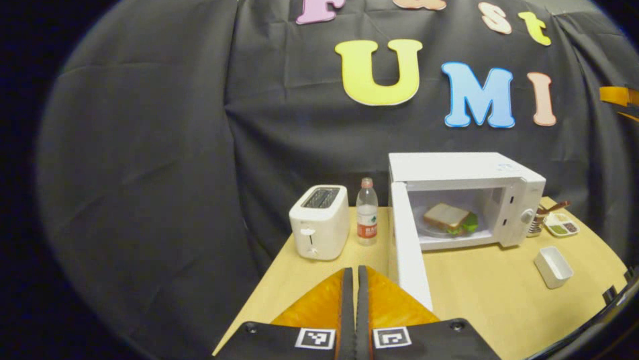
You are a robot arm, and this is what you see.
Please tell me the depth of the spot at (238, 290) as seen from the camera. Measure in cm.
about 90.2 cm
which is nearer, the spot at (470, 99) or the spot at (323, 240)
the spot at (323, 240)
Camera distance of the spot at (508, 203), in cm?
about 42.1 cm
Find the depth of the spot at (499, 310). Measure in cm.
about 26.4 cm
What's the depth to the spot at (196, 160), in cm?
about 73.2 cm
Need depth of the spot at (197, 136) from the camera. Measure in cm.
about 72.3 cm
